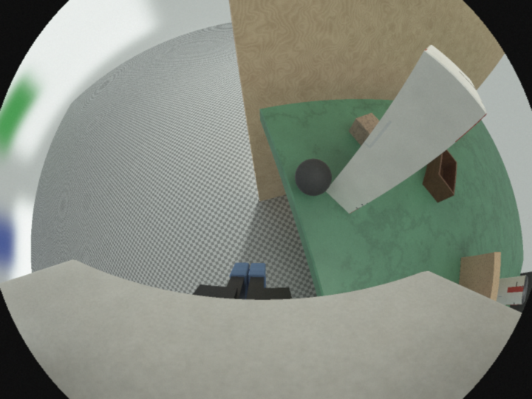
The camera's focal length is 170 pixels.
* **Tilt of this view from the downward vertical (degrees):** 18
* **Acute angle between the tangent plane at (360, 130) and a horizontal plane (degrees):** 89
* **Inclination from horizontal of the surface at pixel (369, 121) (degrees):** 0
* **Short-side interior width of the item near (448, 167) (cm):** 4.0
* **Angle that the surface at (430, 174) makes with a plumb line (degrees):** 0
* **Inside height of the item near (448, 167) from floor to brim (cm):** 3.6
